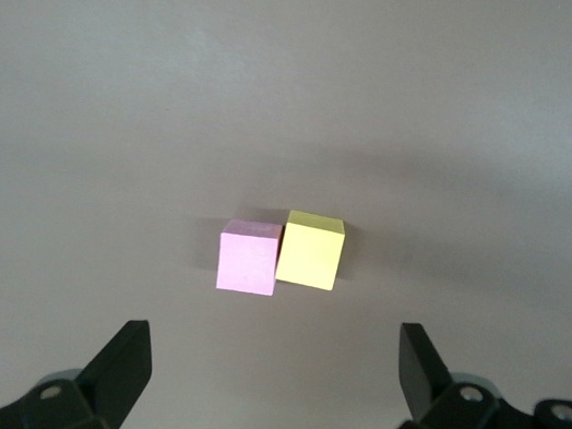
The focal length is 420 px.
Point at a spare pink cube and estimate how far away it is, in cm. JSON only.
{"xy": [250, 259], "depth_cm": 43.6}
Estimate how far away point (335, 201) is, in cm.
48.2
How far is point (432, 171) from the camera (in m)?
0.472
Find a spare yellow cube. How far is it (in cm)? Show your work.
Location: (310, 249)
Opposite edges: (281, 244), (339, 256)
Apparent size = sqrt((339 - 281)^2 + (256 - 244)^2) = 59 px
Real size ≈ 6.0 cm
Distance from the camera = focal length * real size / apparent size = 420 * 6.0 / 59 = 42.7 cm
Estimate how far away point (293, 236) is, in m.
0.429
